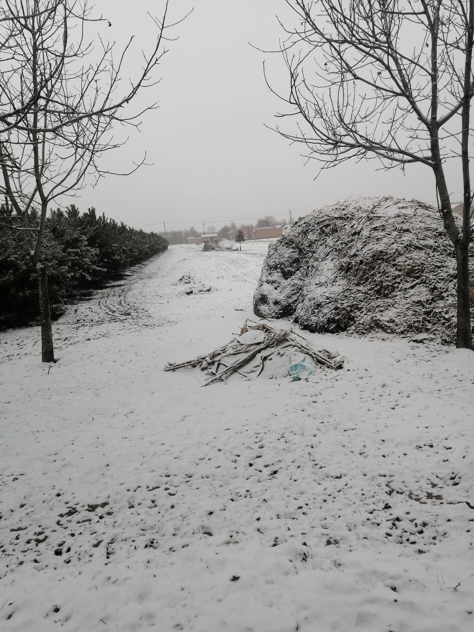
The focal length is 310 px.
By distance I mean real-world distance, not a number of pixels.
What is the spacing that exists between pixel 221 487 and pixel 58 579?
1323mm

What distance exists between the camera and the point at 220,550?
2.23m

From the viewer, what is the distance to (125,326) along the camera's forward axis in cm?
876

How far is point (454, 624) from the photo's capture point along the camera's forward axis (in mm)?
1610

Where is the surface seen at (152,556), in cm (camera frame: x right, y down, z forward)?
(-61, 174, 224)

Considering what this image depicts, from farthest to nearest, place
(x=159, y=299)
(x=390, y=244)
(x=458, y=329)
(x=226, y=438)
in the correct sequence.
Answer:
(x=159, y=299)
(x=390, y=244)
(x=458, y=329)
(x=226, y=438)

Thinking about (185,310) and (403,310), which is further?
(185,310)

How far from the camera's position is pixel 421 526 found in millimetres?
2283

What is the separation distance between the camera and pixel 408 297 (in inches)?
211

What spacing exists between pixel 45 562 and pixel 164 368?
345 cm

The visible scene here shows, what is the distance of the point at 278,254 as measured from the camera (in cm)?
817

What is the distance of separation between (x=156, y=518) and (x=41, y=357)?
5.25m

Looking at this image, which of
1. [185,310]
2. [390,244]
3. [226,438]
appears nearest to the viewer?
[226,438]

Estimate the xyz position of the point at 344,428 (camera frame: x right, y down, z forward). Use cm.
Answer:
(121, 126, 348)

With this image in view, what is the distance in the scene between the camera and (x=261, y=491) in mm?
2768

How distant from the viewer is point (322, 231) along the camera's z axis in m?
7.20

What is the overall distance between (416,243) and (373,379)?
9.42ft

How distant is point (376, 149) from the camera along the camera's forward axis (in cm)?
390

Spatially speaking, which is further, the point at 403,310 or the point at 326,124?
the point at 403,310

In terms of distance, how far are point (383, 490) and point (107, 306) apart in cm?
1091

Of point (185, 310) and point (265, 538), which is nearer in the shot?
point (265, 538)

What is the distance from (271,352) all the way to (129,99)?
3.87m

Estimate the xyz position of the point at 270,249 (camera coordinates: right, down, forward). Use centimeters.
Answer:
(92, -184, 852)
